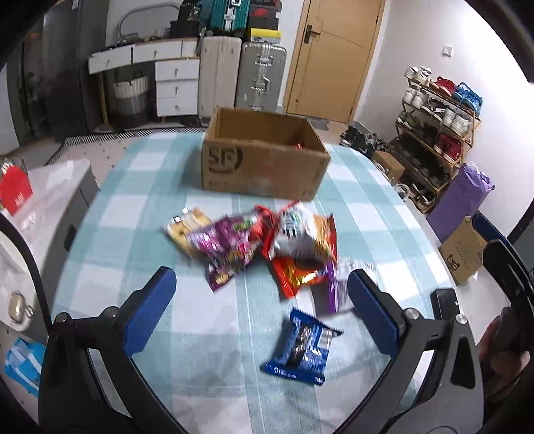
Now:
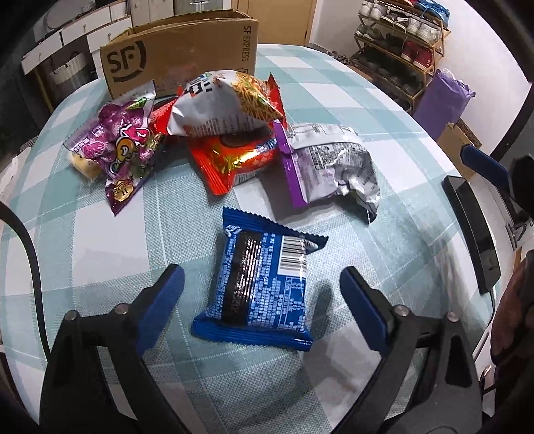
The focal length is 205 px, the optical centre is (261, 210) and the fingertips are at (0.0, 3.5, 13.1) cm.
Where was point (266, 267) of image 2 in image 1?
[312, 342]
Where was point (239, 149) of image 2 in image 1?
[305, 271]
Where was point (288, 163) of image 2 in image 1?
[331, 287]
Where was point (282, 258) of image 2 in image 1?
[320, 339]
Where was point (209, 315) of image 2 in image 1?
[278, 361]
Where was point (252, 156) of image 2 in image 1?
[312, 278]
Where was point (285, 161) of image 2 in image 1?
[330, 286]
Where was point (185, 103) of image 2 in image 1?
[283, 241]
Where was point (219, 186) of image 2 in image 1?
[289, 291]
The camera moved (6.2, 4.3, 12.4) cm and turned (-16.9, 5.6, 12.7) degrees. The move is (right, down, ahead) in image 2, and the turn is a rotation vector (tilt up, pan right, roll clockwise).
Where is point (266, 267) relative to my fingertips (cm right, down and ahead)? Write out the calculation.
Same point in image 1: (312, 342)
Lens distortion: too large to triangulate
Depth by eye: about 12.4 cm
Right of the camera: about 0.3 cm
Down from the camera: about 3.6 cm
From the fingertips = (right, down, depth) - fingertips = (0.3, 3.6, 12.4) - (0.0, 3.5, 13.1) = (0.3, 0.1, -0.7) cm
Between the fingers? yes
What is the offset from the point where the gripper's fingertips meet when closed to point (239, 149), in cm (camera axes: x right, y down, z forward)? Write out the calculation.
Same point in image 1: (305, 271)
Lens distortion: too large to triangulate
Depth by eye: about 16.6 cm
Right of the camera: about -1.8 cm
Down from the camera: about -5.1 cm
From the fingertips = (right, down, depth) - fingertips = (-1.8, -5.1, 16.6) - (0.0, 3.5, 13.1) = (-1.8, -8.6, 3.5) cm
Between the fingers? no
